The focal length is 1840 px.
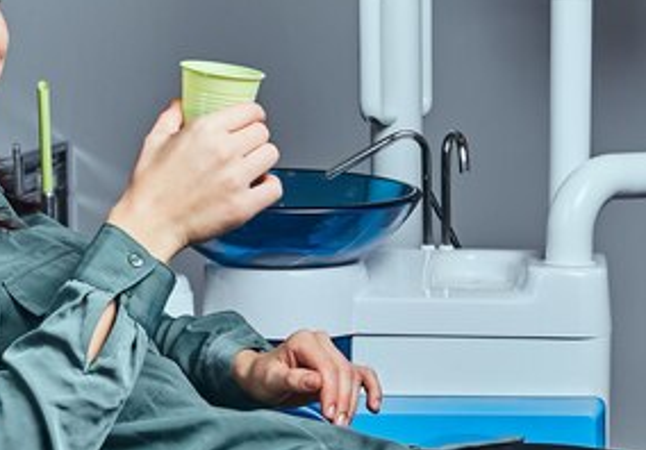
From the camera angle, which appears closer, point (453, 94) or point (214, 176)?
point (214, 176)

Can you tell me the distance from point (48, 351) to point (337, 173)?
3.93ft

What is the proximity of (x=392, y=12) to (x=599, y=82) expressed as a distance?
618mm

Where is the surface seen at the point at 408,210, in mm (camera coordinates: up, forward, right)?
(19, 2393, 109)

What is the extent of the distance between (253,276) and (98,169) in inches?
35.0

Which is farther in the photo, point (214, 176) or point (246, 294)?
point (246, 294)

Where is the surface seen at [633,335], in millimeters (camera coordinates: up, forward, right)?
(-187, 3163, 523)

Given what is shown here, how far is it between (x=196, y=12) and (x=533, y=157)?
24.6 inches

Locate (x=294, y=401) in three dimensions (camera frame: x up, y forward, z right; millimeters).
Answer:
(-160, 1668, -26)

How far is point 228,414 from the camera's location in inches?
59.8

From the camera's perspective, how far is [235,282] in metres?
2.40

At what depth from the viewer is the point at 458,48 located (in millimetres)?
3154

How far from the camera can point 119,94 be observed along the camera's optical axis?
126 inches

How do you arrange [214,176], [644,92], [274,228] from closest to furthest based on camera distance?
[214,176]
[274,228]
[644,92]

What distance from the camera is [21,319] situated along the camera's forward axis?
4.82 feet

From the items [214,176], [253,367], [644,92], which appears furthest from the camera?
[644,92]

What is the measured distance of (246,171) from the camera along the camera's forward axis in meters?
1.36

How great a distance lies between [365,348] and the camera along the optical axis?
240 centimetres

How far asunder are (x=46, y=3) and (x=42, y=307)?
5.85ft

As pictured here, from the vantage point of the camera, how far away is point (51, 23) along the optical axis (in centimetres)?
318

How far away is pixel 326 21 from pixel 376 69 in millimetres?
599

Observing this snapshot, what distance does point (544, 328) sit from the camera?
2377 millimetres

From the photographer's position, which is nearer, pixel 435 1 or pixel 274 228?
pixel 274 228
